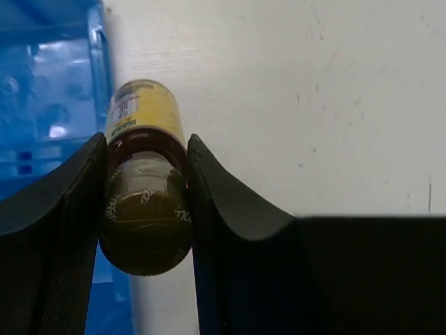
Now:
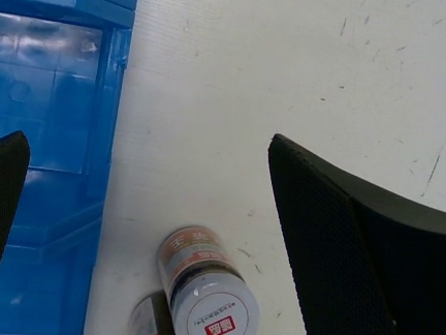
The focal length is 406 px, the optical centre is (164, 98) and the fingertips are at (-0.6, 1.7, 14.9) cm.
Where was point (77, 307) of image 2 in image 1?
out of view
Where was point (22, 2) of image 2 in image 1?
[26, 179]
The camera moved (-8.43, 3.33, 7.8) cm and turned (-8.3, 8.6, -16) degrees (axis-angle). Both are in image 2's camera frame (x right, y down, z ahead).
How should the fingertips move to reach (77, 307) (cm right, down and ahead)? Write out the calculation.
In image 1: out of view, so can't triangulate
Depth ≈ 30.5 cm
Right of the camera ≈ -6.6 cm
Down from the camera ≈ 15.9 cm
Offset = (right, down, depth) − fingertips = (-6.6, 15.9, 30.5) − (-0.6, 1.7, 14.9) = (-6.0, 14.2, 15.6) cm
Is that point where the fingertips would close? no
